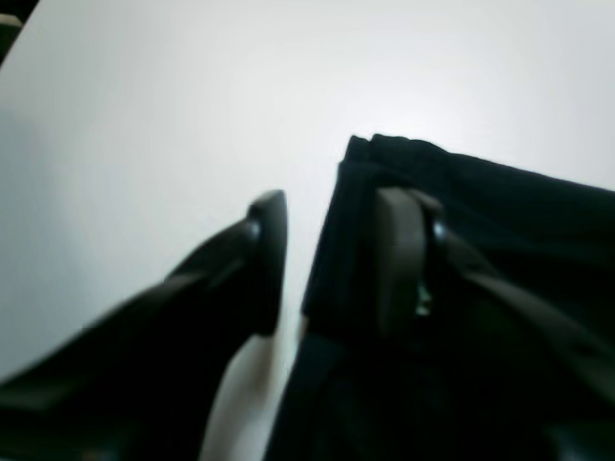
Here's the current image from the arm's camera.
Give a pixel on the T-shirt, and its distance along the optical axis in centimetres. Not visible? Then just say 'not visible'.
(558, 243), 14.3cm
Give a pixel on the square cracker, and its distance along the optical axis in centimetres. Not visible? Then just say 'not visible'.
not visible
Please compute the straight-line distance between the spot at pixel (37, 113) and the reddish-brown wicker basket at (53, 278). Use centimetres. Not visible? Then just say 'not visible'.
not visible
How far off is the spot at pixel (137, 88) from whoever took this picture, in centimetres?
22.8cm.
